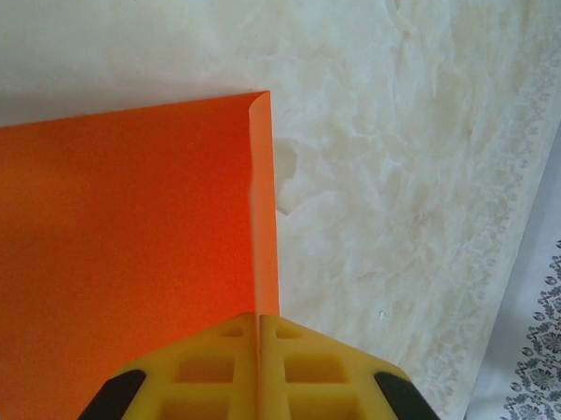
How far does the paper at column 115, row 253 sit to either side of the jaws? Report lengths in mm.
Probably 39 mm to the left.

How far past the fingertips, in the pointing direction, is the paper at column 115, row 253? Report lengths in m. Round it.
The paper at column 115, row 253: 0.01 m.

